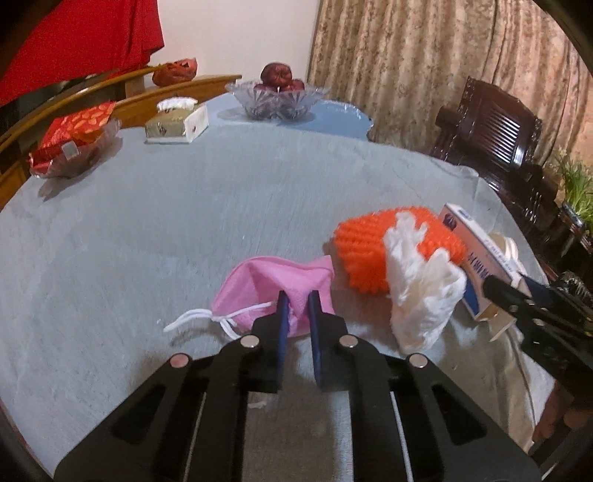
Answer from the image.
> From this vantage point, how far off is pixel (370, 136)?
The distance from the camera to pixel (370, 136) is 79 in.
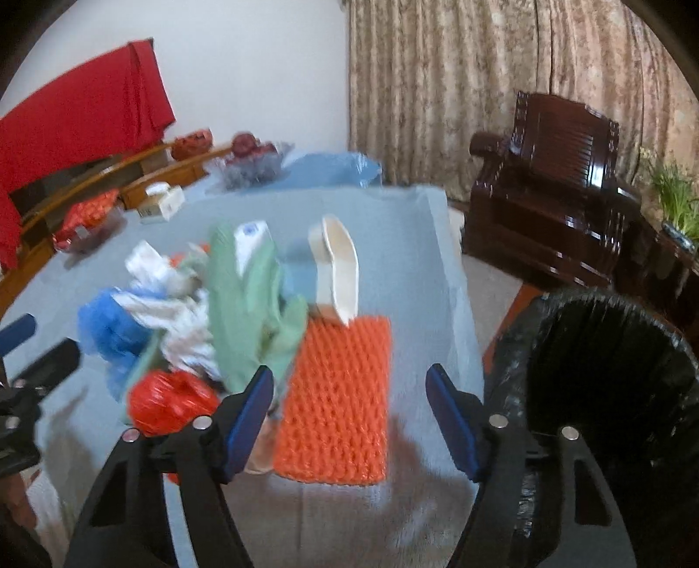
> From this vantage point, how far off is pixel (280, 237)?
The distance from the camera to pixel (280, 237) is 14 in.
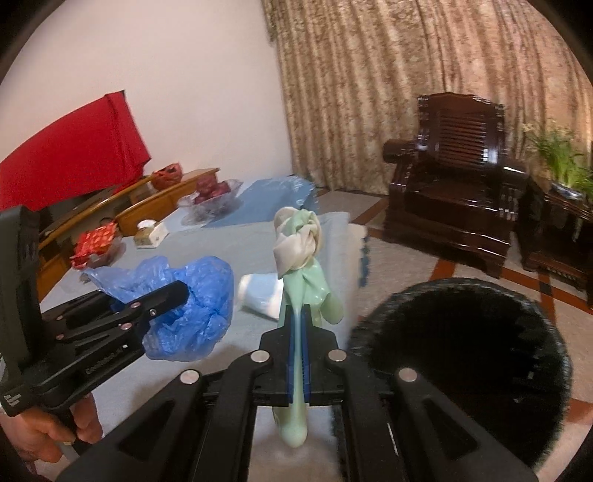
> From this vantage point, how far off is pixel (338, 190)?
The distance from the camera to pixel (338, 190) is 95 in.
